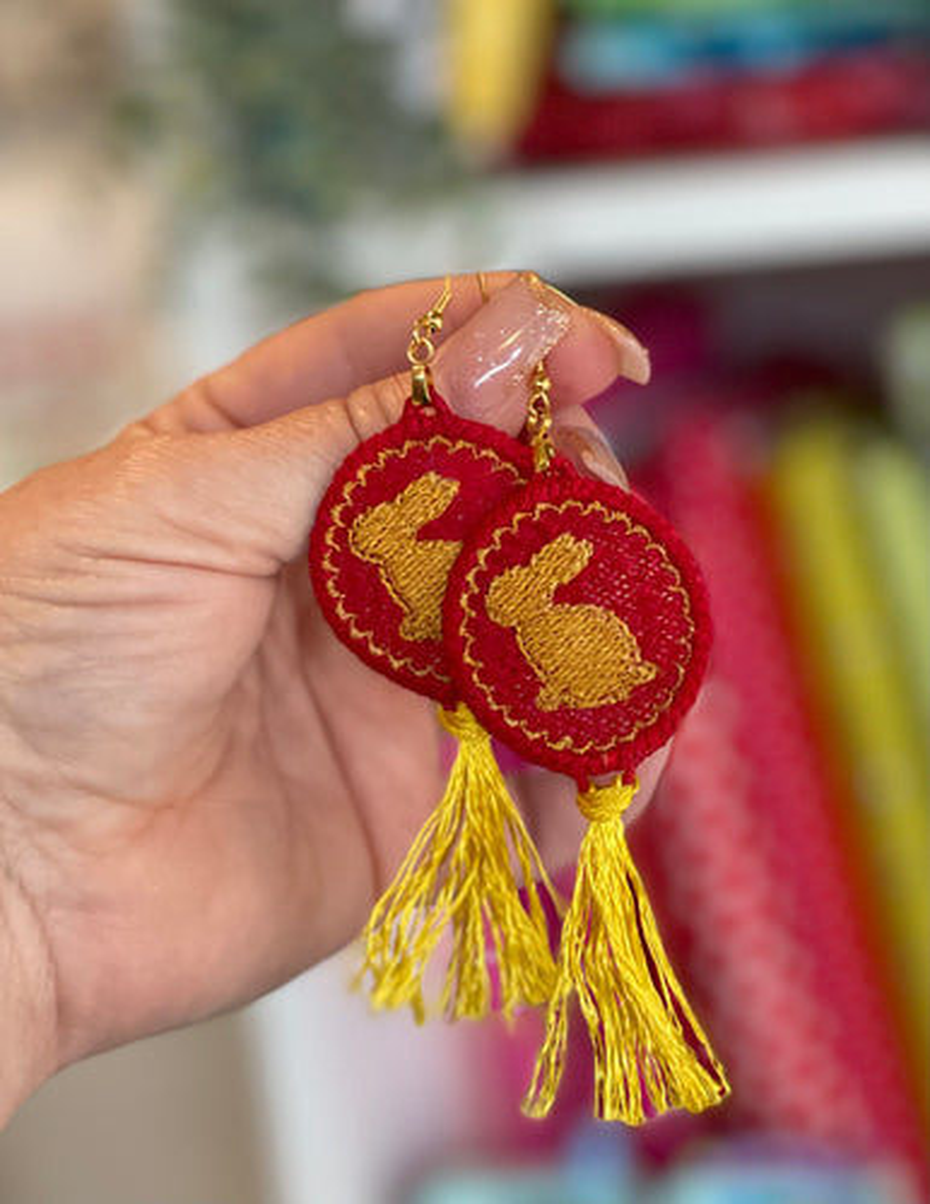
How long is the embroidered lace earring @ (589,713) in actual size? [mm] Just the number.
89
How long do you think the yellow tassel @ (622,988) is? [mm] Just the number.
40
